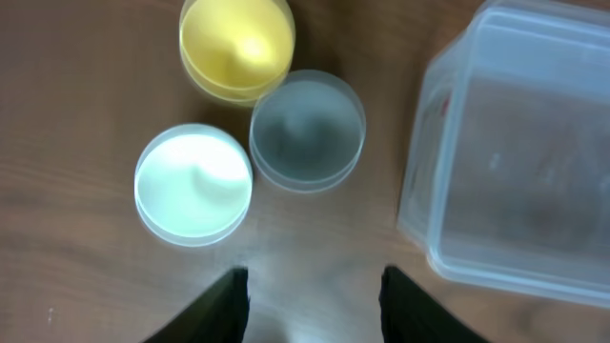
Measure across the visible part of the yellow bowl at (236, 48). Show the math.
Physical span ≈ 7.4 cm
Opposite edges: (180, 53), (293, 53)
Span in pixels = 293 - 180 = 113 px
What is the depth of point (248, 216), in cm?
29.4
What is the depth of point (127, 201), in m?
0.287
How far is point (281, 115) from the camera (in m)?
0.275
